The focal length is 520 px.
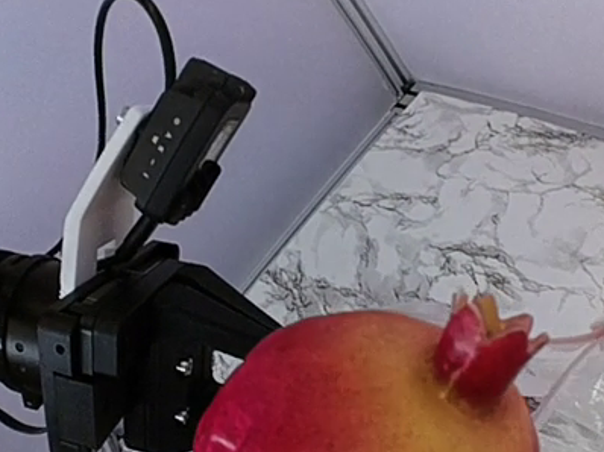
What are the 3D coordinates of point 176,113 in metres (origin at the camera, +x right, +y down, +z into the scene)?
(-0.040, -0.036, 0.162)

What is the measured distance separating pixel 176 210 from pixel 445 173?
51.2 centimetres

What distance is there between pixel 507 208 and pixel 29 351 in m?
0.501

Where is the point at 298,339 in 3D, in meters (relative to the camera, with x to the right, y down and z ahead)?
(-0.001, 0.018, 0.084)

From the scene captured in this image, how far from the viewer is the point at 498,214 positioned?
21.64 inches

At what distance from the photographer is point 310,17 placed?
2.367ft

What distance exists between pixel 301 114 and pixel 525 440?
2.355ft

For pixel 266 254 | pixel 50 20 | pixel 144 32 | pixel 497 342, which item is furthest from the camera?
pixel 266 254

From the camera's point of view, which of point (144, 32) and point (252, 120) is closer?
point (144, 32)

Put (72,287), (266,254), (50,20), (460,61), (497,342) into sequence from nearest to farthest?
(497,342) → (72,287) → (50,20) → (460,61) → (266,254)

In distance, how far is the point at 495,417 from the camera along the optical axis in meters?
0.074

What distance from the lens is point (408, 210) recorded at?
635mm

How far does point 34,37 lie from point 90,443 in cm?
54.4

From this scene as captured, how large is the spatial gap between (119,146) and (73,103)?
19.48 inches

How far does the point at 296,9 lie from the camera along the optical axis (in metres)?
0.707

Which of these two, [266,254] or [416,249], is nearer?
[416,249]

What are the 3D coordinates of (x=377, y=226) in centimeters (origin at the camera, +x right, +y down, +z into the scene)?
(9.4, 0.1, 65.0)

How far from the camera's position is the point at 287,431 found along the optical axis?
0.235 ft

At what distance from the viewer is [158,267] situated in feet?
0.658

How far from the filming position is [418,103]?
0.748 metres

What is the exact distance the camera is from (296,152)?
78.0 cm

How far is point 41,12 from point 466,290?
0.575m
